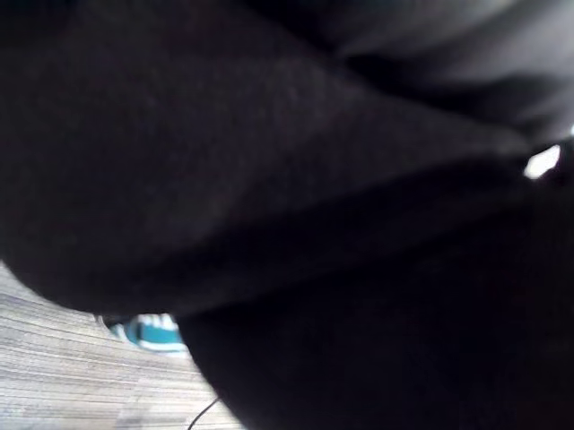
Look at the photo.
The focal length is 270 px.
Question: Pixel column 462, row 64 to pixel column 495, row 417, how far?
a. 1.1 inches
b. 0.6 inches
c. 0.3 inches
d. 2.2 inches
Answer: d

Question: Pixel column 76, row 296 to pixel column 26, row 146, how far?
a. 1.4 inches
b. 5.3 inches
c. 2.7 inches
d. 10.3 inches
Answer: a

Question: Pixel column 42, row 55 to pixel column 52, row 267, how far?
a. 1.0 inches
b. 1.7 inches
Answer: b

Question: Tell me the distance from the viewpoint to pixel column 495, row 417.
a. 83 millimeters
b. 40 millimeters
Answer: b

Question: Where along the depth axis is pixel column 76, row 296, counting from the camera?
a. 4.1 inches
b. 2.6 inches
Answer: b

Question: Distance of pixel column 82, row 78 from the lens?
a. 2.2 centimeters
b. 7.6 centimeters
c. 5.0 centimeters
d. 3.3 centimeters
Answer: c

